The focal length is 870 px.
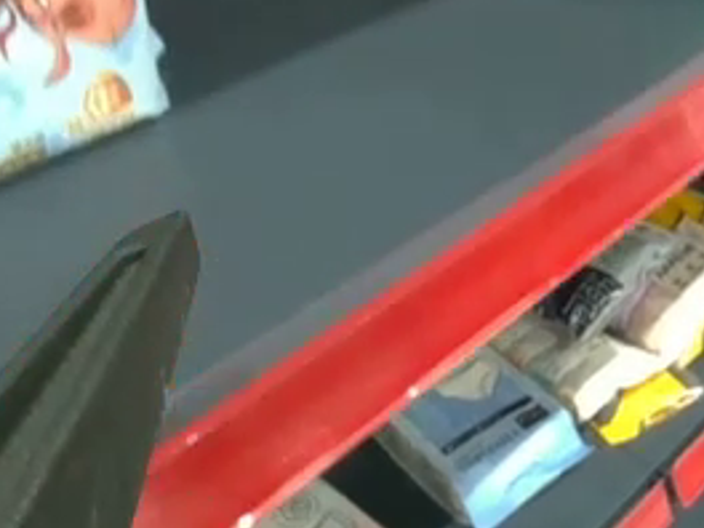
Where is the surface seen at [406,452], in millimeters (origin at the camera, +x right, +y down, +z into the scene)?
(45, 150, 700)

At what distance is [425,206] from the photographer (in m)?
0.326

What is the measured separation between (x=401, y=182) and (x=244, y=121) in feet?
0.269

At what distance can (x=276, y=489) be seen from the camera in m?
0.293

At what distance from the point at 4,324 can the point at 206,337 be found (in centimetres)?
6.9

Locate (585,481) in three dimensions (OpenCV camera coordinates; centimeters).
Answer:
(18.9, 17.6, 69.3)

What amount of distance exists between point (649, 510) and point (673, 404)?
0.098 meters

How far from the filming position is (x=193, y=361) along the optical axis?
279 millimetres

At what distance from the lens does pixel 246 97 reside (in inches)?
15.55

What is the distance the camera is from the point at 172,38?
440 millimetres

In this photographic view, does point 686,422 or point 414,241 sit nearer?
point 414,241

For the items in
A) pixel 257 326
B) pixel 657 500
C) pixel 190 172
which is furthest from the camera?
pixel 657 500

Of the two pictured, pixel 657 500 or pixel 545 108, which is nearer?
pixel 545 108

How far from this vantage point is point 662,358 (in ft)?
2.431

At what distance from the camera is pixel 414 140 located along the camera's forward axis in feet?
1.182

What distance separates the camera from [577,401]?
0.704 metres

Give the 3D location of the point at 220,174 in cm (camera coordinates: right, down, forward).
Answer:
(-4.9, -3.4, 35.4)

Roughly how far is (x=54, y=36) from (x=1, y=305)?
0.097 meters

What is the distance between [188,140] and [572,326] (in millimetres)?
449

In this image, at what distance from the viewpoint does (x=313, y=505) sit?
2.149 ft

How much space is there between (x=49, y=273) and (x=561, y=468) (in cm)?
48.8

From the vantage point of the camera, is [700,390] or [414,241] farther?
[700,390]

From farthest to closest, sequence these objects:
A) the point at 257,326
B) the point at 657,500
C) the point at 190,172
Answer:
the point at 657,500
the point at 190,172
the point at 257,326
